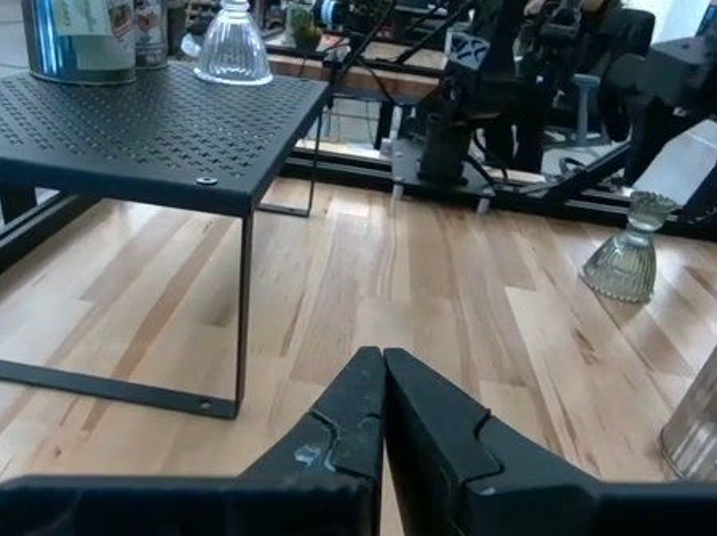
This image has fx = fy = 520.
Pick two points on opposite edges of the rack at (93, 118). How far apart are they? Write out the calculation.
Physical size ≈ 20.0 cm
Opposite edges: (25, 383), (77, 86)
Apparent size = √((77 - 25)² + (383 - 86)²) = 302 px
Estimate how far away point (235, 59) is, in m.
0.438
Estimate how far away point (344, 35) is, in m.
1.717
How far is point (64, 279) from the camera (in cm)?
40.2
